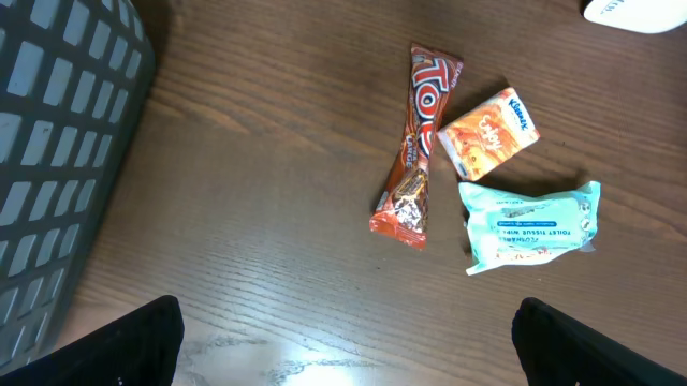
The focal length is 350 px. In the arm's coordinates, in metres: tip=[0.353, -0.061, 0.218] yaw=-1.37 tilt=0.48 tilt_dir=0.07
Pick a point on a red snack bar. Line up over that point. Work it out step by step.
Red snack bar: at (399, 218)
Spot straight below the gripper: (327, 234)
Gap right in the image ≈ 0.061 m
Gap up in the image ≈ 0.016 m
Image right, in the arm's axes = (cos(yaw), sin(yaw)) = (cos(-1.37), sin(-1.37)) = (0.199, -0.980)
Image up, in the arm's axes = (-sin(yaw), cos(yaw)) = (0.980, 0.199)
Move = gap right × image right + gap up × image up = 0.061 × (0.199, -0.980) + 0.016 × (0.980, 0.199) = (0.028, -0.057) m
Goal = tip + move = (0.353, -0.061) + (0.028, -0.057) = (0.381, -0.118) m
Distance to move = √(0.028² + (-0.057)²) = 0.064 m
Lined up already (within 0.02 m)? 0.064 ≥ 0.02, so no
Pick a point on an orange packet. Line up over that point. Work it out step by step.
Orange packet: at (483, 138)
Spot straight below the gripper: (327, 234)
Gap right in the image ≈ 0.132 m
Gap up in the image ≈ 0.085 m
Image right, in the arm's axes = (cos(yaw), sin(yaw)) = (cos(-1.37), sin(-1.37)) = (0.199, -0.980)
Image up, in the arm's axes = (-sin(yaw), cos(yaw)) = (0.980, 0.199)
Move = gap right × image right + gap up × image up = 0.132 × (0.199, -0.980) + 0.085 × (0.980, 0.199) = (0.110, -0.112) m
Goal = tip + move = (0.353, -0.061) + (0.110, -0.112) = (0.463, -0.173) m
Distance to move = √(0.110² + (-0.112)²) = 0.157 m
Lined up already (within 0.02 m)? 0.157 ≥ 0.02, so no
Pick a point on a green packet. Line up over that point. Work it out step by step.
Green packet: at (526, 228)
Spot straight below the gripper: (327, 234)
Gap right in the image ≈ 0.163 m
Gap up in the image ≈ 0.010 m
Image right, in the arm's axes = (cos(yaw), sin(yaw)) = (cos(-1.37), sin(-1.37)) = (0.199, -0.980)
Image up, in the arm's axes = (-sin(yaw), cos(yaw)) = (0.980, 0.199)
Move = gap right × image right + gap up × image up = 0.163 × (0.199, -0.980) + 0.010 × (0.980, 0.199) = (0.042, -0.158) m
Goal = tip + move = (0.353, -0.061) + (0.042, -0.158) = (0.395, -0.219) m
Distance to move = √(0.042² + (-0.158)²) = 0.163 m
Lined up already (within 0.02 m)? 0.163 ≥ 0.02, so no
